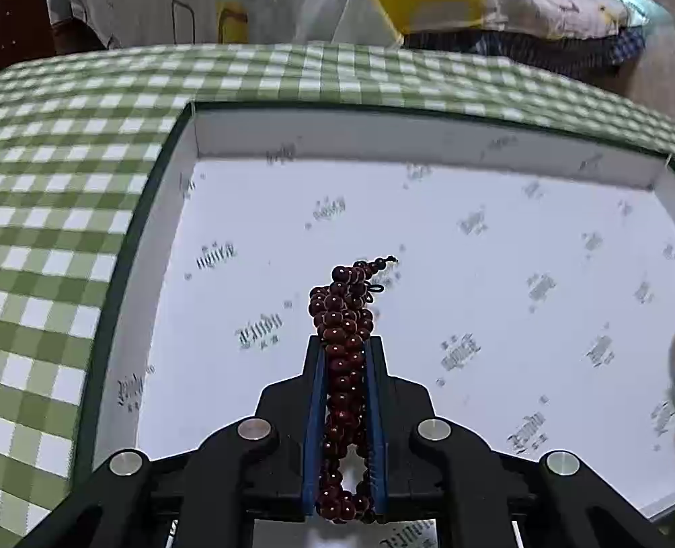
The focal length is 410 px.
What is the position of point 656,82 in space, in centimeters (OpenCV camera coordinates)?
(122.8, -71.3, 110.9)

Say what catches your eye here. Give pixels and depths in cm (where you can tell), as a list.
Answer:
- dark wooden nightstand [3,15]
- shallow white box [413,130]: 21.3 cm

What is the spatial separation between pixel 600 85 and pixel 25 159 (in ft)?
5.948

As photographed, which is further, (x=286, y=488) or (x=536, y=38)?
(x=536, y=38)

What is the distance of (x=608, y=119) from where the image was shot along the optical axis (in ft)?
1.198

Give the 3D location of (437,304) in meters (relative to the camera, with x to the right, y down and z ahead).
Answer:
(0.041, 0.013, 0.169)

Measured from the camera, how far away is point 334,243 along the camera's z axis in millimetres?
185

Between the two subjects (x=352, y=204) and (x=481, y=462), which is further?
(x=352, y=204)

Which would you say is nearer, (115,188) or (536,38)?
(115,188)

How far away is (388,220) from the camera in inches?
7.74

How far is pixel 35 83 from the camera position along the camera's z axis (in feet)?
1.020

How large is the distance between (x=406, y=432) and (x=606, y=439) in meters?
0.116

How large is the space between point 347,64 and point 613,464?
1.120 feet

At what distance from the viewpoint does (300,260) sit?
177mm

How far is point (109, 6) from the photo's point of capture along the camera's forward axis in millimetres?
863

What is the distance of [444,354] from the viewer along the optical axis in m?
0.155

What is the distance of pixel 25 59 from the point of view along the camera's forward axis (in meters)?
1.291

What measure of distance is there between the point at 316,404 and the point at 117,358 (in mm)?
72
